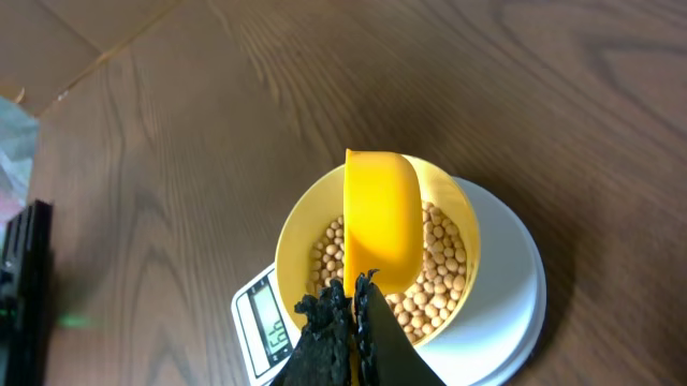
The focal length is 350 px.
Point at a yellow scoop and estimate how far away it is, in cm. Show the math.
Location: (382, 204)
Edges: (345, 223), (422, 223)
Size in pixels = 422 - 345 = 77 px
Real size: about 3.0 cm
Distance from the camera = focal length * real size / size in pixels = 350 * 3.0 / 77 = 13.6 cm
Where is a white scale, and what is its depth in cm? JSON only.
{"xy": [478, 353], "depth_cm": 18.6}
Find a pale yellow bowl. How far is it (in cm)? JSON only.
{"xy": [318, 208], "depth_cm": 23.1}
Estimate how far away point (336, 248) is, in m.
0.234
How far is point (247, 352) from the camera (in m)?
0.267
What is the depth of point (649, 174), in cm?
22.7
